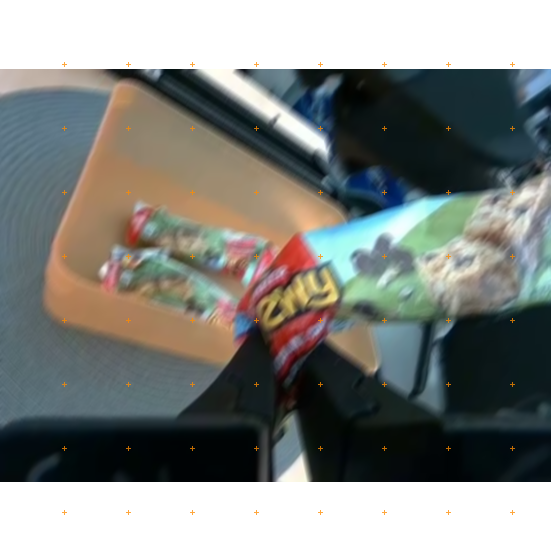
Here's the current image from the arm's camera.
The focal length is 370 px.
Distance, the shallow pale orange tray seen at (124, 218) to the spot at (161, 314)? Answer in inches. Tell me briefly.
roughly 4.8 in

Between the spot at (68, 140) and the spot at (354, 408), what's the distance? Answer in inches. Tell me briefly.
About 12.3 in.

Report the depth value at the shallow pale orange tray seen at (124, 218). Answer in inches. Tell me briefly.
Depth: 11.2 in.

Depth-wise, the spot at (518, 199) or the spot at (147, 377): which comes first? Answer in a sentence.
I'd say the spot at (518, 199).

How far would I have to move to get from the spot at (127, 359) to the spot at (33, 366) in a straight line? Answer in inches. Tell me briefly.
About 2.1 in apart.

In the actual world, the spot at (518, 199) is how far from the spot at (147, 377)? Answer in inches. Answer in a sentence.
My estimate is 8.5 in.

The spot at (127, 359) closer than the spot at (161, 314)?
No.

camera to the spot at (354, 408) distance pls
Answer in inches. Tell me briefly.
Estimated at 2.4 in.

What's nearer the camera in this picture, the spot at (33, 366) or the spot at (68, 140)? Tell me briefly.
the spot at (33, 366)

